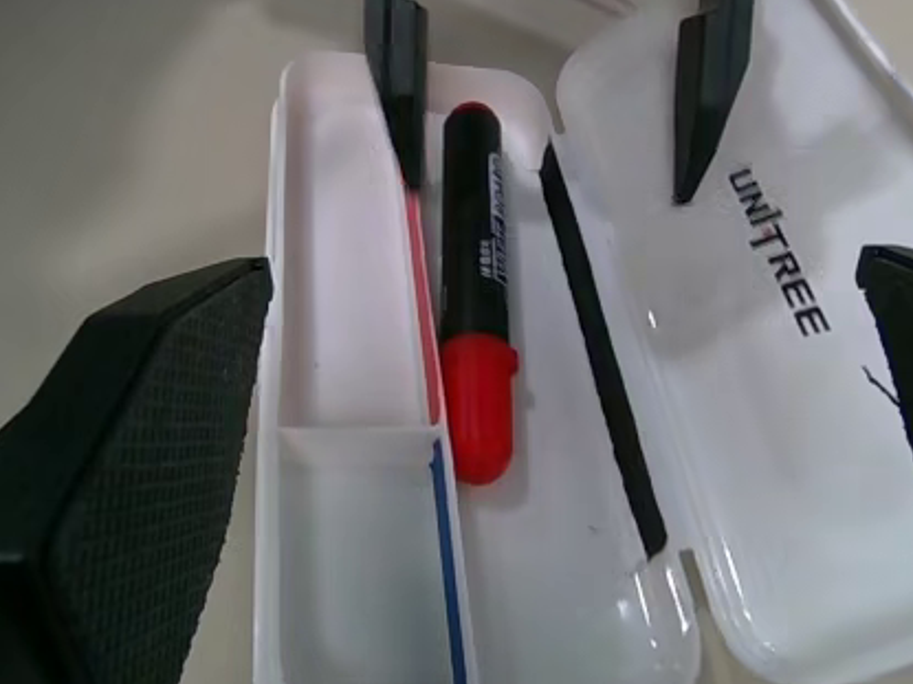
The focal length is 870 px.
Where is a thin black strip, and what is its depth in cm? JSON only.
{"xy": [621, 423], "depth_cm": 22.1}
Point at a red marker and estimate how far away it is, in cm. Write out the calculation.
Position in the image: (478, 357)
Endpoints: (443, 293), (507, 293)
Size in the image = 507 − 443 = 64 px
Real size ≈ 1.7 cm
Depth = focal length × real size / size in the image = 870 × 1.7 / 64 = 23.1 cm
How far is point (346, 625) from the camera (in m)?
0.18
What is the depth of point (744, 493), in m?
0.19
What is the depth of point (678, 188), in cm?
22.9
